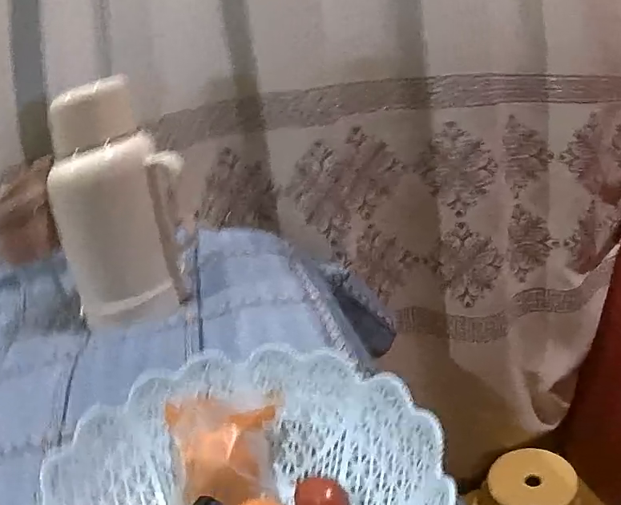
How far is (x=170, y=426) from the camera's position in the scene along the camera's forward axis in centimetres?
24.8

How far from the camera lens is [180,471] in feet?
0.784

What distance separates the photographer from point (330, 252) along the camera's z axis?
2.310 feet

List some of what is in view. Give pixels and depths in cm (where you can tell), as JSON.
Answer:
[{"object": "clear bag", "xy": [223, 447]}, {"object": "pale blue lattice basket", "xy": [398, 416], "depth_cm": 23.6}, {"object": "yellow stool", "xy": [533, 495], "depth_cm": 83.6}]

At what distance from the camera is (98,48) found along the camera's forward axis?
58.7 cm

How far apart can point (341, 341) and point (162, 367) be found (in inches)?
6.07

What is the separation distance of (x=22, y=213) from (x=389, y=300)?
601 millimetres

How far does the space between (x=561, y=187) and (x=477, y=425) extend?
0.516 meters

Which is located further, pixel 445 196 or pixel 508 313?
pixel 508 313

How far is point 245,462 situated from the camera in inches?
9.20

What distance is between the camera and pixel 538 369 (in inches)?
35.74

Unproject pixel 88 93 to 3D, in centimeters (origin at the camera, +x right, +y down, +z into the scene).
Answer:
(-21.7, -16.0, 42.5)

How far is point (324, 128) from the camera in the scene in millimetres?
647

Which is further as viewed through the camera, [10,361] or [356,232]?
[356,232]

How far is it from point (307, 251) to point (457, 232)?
23.9 centimetres

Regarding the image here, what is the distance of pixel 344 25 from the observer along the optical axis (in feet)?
2.172

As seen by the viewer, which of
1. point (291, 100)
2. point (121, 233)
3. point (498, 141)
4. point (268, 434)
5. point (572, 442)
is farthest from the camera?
point (572, 442)

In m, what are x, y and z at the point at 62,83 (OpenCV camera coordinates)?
(-0.342, -0.241, 0.584)
